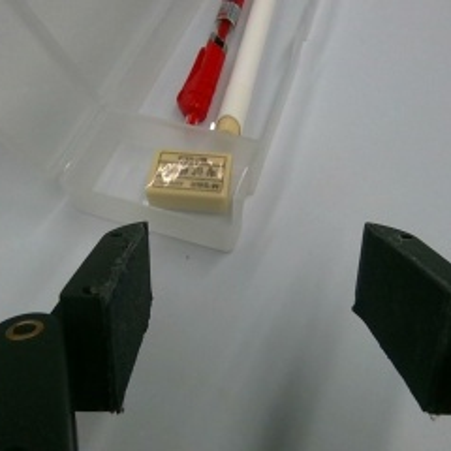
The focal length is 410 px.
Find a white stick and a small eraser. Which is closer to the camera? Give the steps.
White stick: at (235, 106), depth ≈ 18.2 cm
Small eraser: at (188, 185), depth ≈ 15.9 cm
Comparison: 15.9 < 18.2
Answer: small eraser
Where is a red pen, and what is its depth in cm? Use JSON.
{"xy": [196, 94], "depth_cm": 19.0}
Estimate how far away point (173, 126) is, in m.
0.186
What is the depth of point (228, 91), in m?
0.189
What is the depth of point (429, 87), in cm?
19.9
